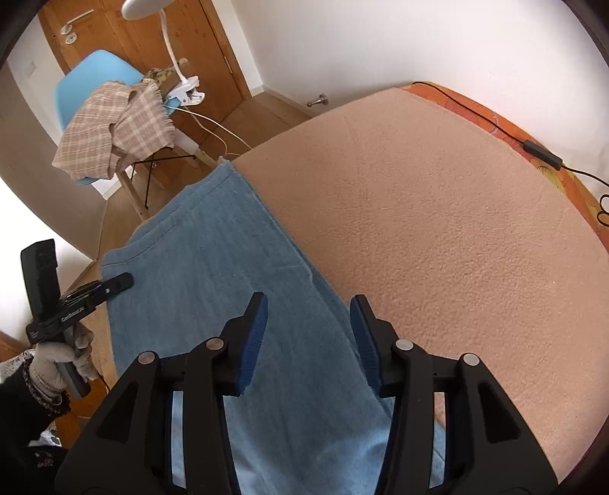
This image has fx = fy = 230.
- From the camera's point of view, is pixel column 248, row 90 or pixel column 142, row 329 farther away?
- Pixel column 248, row 90
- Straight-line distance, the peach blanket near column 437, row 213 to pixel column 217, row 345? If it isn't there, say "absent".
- 0.197 m
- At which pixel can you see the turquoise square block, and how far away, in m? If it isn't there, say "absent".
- absent
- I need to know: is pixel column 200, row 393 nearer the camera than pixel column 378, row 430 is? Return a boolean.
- True
